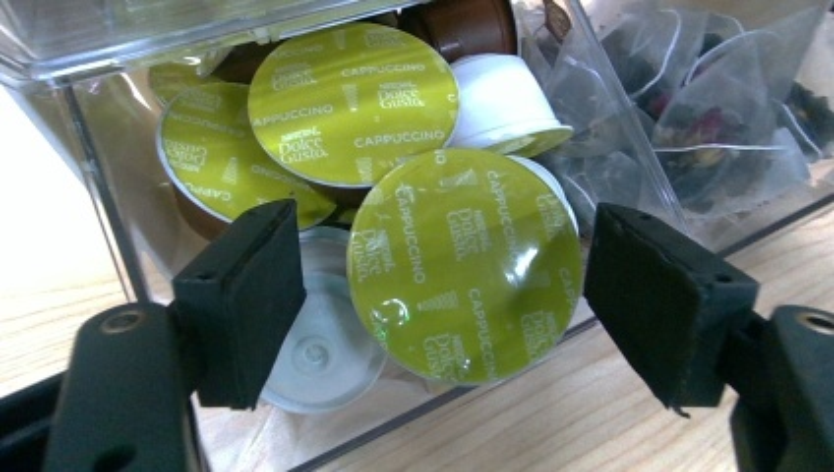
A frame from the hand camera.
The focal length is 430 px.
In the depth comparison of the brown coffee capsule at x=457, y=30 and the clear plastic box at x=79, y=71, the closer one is the clear plastic box.
